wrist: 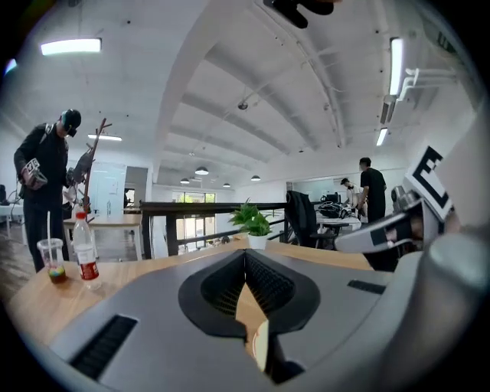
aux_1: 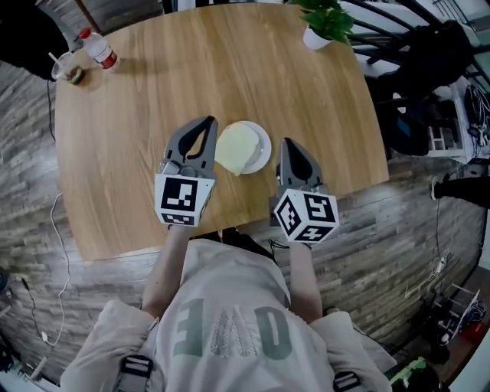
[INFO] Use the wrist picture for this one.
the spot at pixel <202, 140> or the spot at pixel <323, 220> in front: the spot at pixel <323, 220>
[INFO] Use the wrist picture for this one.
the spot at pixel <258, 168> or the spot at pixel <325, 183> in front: the spot at pixel <325, 183>
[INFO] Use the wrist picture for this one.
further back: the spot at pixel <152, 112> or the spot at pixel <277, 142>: the spot at pixel <277, 142>
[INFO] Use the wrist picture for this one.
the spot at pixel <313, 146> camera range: 4.59 m
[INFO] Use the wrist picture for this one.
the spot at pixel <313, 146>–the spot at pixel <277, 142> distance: 1.70 m
